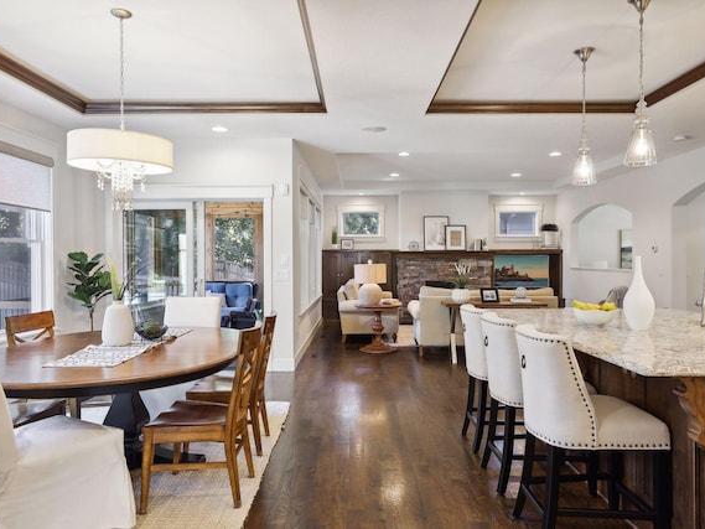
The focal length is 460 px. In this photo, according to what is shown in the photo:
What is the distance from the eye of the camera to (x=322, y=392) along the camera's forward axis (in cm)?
438

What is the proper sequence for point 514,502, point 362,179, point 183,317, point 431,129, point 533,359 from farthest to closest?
point 362,179, point 431,129, point 183,317, point 514,502, point 533,359

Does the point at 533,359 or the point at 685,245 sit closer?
the point at 533,359

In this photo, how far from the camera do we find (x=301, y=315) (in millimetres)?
6104

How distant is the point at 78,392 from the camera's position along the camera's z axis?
2.02m

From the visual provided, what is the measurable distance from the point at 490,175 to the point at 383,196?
2.50 m

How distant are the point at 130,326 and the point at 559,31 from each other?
10.8 ft

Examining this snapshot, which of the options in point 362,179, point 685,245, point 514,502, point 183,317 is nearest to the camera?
point 514,502

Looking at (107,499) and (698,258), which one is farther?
(698,258)

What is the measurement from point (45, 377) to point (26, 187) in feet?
9.98

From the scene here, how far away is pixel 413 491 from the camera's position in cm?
251

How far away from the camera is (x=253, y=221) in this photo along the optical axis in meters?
6.74

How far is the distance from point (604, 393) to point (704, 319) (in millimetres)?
688

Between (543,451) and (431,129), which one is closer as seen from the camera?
(543,451)

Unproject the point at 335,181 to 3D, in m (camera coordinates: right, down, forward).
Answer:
(-0.31, -1.50, 8.38)

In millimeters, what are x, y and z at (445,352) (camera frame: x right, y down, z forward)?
(1253, 1185, 6240)

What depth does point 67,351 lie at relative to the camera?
2.68 meters

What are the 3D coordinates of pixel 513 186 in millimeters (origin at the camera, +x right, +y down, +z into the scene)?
(3262, -1579, 9358)

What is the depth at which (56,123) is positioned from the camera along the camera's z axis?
4.68 meters

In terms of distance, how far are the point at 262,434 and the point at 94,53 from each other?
2981 mm

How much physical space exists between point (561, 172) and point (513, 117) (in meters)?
3.96

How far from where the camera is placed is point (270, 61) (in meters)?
3.45

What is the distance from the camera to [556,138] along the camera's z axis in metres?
5.49
